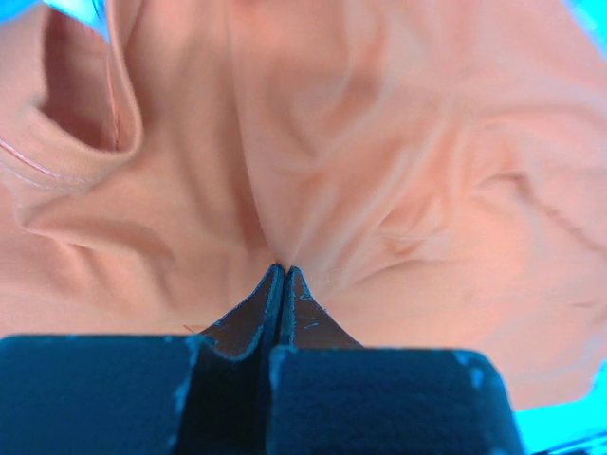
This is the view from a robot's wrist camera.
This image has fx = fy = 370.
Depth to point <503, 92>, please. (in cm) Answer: 22.4cm.
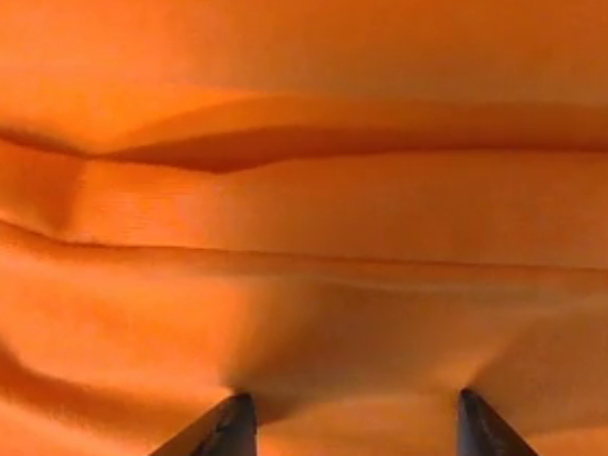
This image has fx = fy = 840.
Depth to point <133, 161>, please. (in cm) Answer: 12.0cm.
